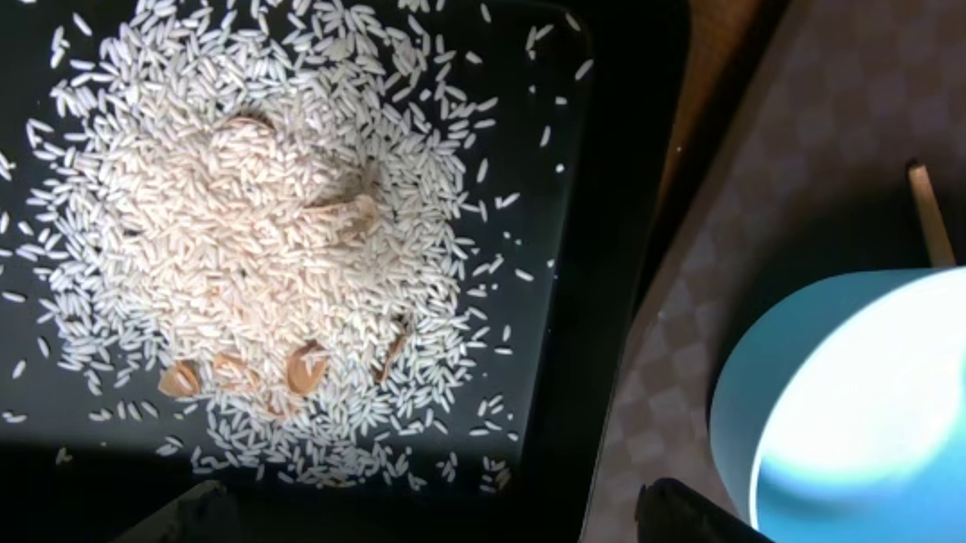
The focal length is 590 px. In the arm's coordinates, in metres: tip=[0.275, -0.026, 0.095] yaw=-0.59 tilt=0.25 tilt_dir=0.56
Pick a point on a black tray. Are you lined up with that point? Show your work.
Black tray: at (4, 511)
Spot straight below the gripper: (399, 340)
Offset right in the image ≈ -0.123 m
Offset up in the image ≈ -0.051 m
Image right, in the arm's axes = (cos(yaw), sin(yaw)) = (cos(-0.59), sin(-0.59)) = (0.831, -0.556)
Image up, in the arm's axes = (-sin(yaw), cos(yaw)) = (0.556, 0.831)
Move = offset right × image right + offset up × image up = -0.123 × (0.831, -0.556) + (-0.051) × (0.556, 0.831) = (-0.131, 0.026) m
Goal = tip + move = (0.275, -0.026) + (-0.131, 0.026) = (0.144, 0.000) m
Length of the move = √((-0.131)² + 0.026²) = 0.134 m
Lined up (within 0.02 m)? 0.134 ≥ 0.02, so no
